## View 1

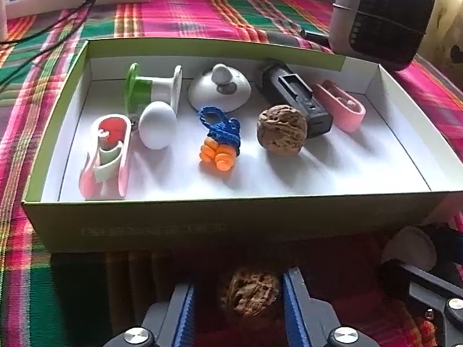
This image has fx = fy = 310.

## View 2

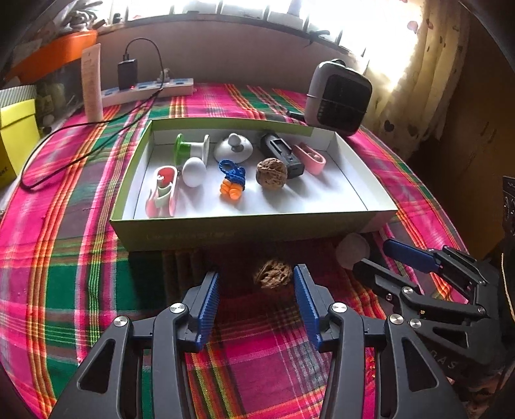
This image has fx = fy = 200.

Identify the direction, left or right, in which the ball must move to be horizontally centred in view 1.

right

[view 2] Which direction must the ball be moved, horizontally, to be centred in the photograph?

left

